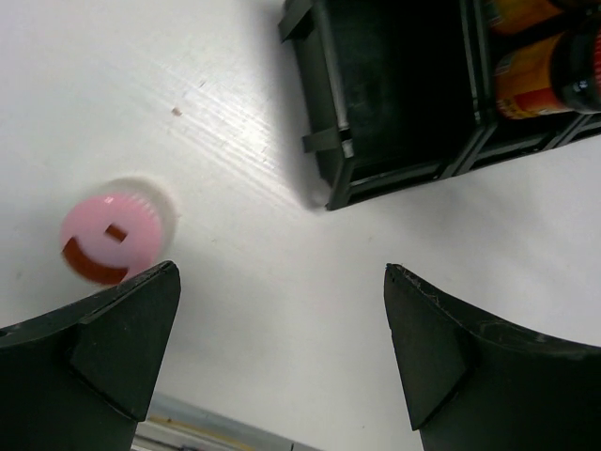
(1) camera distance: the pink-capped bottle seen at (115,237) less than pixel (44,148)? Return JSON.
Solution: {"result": true}
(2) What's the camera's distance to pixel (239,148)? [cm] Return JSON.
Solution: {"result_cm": 30.0}
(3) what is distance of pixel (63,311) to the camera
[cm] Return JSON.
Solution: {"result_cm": 9.3}
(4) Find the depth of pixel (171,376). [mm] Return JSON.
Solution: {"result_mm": 306}
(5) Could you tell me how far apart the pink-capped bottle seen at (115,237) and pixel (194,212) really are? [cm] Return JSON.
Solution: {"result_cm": 11.1}
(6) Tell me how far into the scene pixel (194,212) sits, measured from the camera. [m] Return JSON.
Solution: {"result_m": 0.296}
